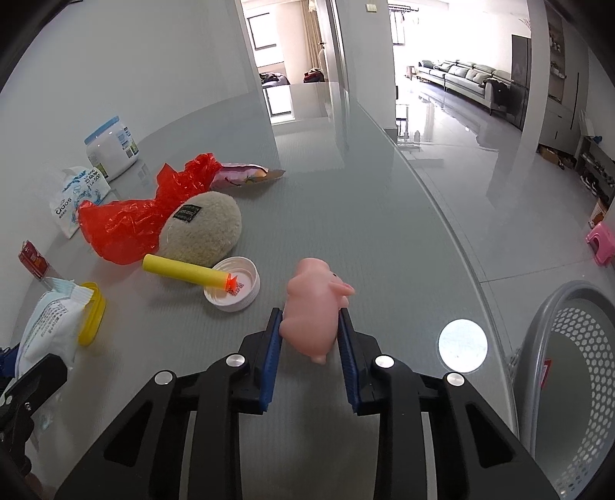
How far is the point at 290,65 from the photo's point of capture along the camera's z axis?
3942 mm

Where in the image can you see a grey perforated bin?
(569, 377)

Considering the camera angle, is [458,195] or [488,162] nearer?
[458,195]

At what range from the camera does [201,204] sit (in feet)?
0.551

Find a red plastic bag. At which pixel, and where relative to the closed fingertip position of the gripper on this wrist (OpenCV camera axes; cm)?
[131,227], offset (-16.8, -6.9, 4.5)

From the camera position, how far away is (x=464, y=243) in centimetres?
106.9

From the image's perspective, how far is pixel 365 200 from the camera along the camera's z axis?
0.672 feet

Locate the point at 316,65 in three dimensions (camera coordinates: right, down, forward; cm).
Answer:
(17.1, -430.3, 382.7)

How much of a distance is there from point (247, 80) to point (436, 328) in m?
2.256

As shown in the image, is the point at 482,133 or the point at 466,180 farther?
the point at 482,133

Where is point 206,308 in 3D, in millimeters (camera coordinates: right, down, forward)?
(-74, 33, 158)

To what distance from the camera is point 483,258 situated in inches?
38.86

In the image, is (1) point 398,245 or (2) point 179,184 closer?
(1) point 398,245

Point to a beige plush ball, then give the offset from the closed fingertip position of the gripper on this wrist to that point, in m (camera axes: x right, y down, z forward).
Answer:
[204,231], offset (-0.077, -0.059, 0.030)

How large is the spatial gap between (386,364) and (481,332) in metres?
0.091

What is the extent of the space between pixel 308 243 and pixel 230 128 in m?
0.413

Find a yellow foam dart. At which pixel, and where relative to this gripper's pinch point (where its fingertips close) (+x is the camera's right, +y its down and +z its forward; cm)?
(185, 271), offset (-8.4, -3.0, 1.4)

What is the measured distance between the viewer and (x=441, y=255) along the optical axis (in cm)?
15.6

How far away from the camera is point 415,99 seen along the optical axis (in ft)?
9.647

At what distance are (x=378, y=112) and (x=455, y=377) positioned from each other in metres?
2.342

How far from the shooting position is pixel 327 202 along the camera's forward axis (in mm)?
210

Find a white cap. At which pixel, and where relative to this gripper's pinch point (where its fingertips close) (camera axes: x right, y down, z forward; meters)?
(241, 290), offset (-0.045, -0.018, 0.022)

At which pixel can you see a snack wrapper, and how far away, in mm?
[246,175], 225 mm
